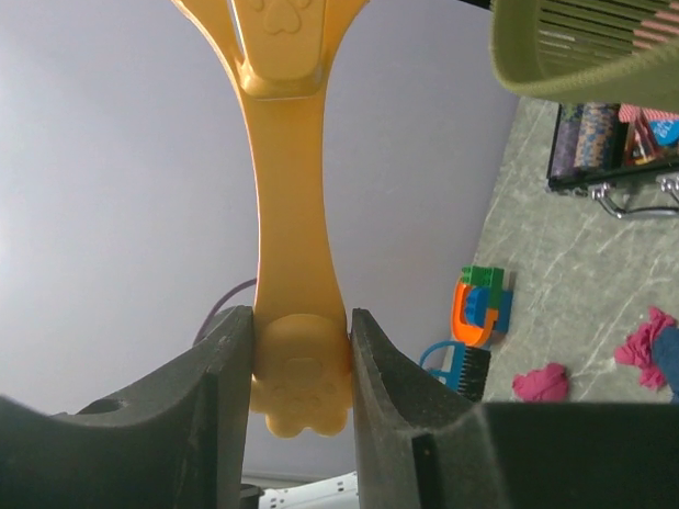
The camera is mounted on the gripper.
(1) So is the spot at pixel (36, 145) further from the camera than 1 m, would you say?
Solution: nope
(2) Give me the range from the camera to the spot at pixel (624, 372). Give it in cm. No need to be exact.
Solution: Somewhere near 50 cm.
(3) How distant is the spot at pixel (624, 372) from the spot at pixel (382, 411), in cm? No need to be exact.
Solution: I'd say 53 cm.
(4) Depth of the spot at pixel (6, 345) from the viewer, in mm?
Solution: About 886 mm from the camera.
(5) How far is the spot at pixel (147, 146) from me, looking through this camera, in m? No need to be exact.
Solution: Depth: 0.82 m.
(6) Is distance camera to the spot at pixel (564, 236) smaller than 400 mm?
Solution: nope
